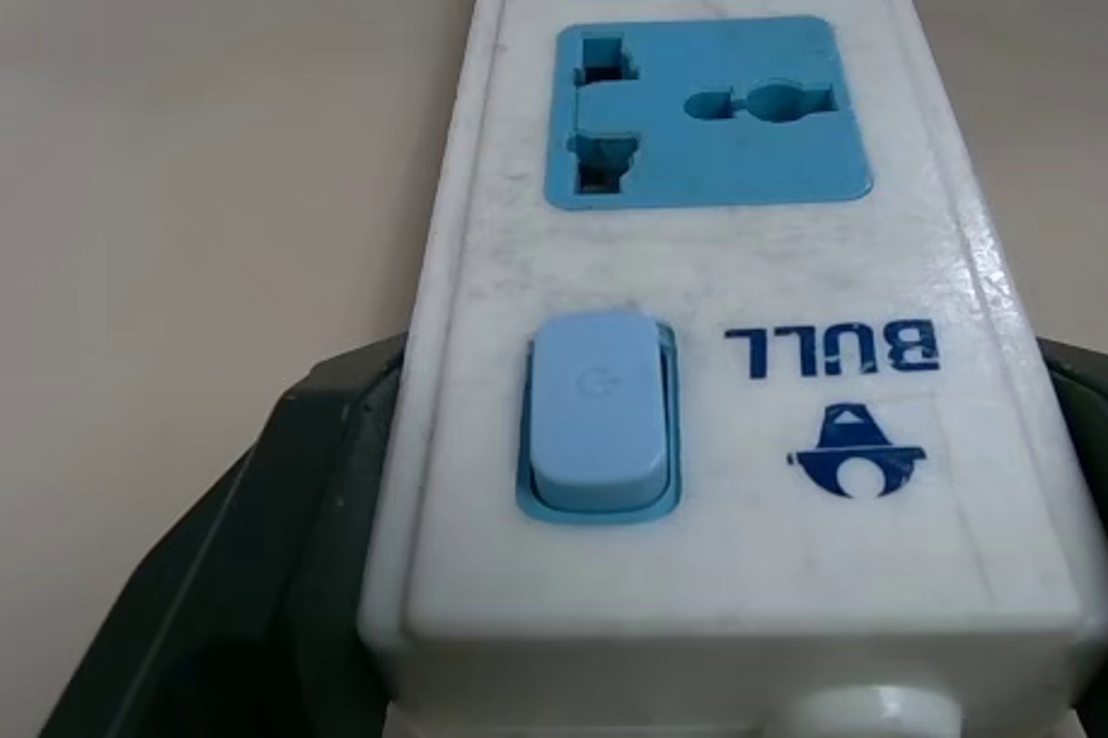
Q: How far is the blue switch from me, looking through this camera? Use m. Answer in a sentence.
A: Relative to the camera, the blue switch sits at a depth of 0.074 m.
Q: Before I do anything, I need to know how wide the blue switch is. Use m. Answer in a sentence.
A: The blue switch measures 0.011 m across.
